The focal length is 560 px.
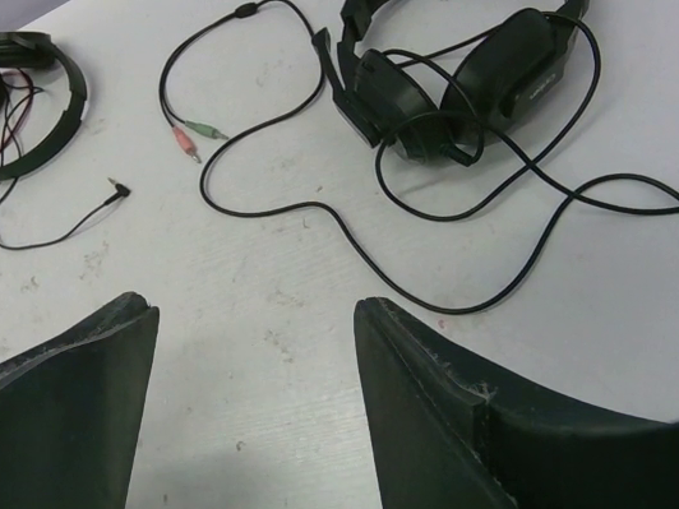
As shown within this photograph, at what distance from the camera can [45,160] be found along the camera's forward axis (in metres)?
0.502

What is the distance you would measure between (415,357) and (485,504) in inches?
1.31

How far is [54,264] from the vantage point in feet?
1.500

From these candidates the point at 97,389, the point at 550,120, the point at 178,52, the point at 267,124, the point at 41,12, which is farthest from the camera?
the point at 41,12

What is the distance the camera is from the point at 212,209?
0.427 metres

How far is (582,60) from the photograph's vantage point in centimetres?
38.0

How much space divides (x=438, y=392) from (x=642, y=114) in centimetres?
33.4

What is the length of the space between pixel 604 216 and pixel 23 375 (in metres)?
0.332

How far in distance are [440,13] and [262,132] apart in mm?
162

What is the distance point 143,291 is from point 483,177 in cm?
26.1

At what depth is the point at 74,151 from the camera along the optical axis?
499 mm

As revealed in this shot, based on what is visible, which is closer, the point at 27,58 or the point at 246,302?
the point at 246,302

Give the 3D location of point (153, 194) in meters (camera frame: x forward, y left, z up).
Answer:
(0.451, 0.157, 0.051)

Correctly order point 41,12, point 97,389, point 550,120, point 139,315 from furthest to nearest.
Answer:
point 41,12 → point 550,120 → point 139,315 → point 97,389

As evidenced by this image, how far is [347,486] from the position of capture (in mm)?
329

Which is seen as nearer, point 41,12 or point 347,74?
point 347,74

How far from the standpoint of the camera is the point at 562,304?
0.331 meters

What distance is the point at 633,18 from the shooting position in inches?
14.98

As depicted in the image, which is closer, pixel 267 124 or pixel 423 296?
pixel 423 296

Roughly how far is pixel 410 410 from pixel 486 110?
10.24 inches

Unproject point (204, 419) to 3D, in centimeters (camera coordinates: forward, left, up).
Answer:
(36.8, 9.1, -11.1)

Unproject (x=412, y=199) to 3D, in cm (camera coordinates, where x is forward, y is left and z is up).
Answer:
(38.0, -4.7, 3.7)

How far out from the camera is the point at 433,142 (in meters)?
0.336
